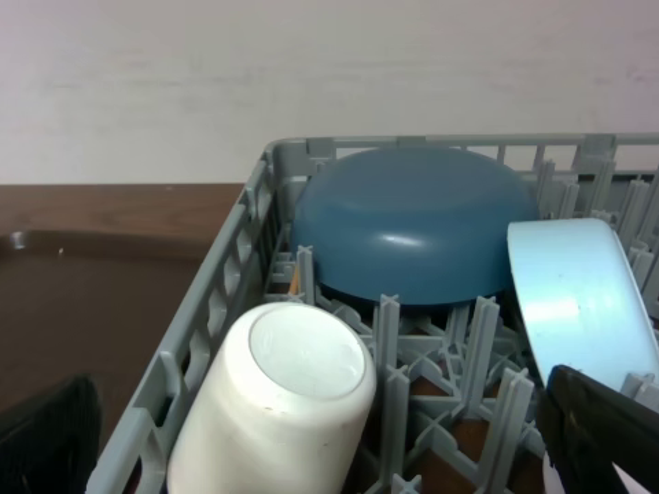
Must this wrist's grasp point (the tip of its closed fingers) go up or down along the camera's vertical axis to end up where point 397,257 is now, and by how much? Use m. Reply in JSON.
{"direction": "up", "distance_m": 0.028}

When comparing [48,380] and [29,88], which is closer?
[48,380]

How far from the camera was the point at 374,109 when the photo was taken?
56.4 cm

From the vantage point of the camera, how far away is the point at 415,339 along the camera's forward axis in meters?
0.322

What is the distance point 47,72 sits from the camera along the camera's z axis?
560mm

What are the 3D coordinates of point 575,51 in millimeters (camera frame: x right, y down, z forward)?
(286, -228, 524)

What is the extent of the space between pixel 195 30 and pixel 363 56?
8.02 inches

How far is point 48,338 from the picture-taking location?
35.3cm

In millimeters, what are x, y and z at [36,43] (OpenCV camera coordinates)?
(-370, -258, 543)

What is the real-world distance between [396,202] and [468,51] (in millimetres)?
320

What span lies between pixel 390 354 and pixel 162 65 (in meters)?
0.477

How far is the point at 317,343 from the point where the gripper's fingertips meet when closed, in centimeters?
6.7

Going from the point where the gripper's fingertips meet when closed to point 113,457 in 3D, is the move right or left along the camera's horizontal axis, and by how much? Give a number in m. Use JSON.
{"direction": "left", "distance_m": 0.075}

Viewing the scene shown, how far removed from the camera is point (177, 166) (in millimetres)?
617

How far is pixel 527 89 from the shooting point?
546 millimetres

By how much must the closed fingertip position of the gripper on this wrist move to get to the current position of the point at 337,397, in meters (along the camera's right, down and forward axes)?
(0.006, 0.014, 0.049)

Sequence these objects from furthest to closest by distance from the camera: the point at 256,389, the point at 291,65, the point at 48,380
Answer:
the point at 291,65
the point at 48,380
the point at 256,389

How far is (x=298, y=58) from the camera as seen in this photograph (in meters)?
0.537

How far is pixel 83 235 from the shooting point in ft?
1.577

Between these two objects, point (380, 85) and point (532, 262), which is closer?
point (532, 262)

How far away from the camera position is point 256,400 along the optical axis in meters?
0.140

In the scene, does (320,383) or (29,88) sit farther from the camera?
(29,88)

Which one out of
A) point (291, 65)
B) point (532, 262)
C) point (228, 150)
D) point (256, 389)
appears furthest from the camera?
point (228, 150)

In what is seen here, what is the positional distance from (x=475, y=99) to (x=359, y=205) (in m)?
0.331

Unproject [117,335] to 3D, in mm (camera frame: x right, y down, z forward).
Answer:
(-172, 72, 353)

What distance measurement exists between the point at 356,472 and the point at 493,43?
1.598 feet

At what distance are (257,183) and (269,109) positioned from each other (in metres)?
0.228
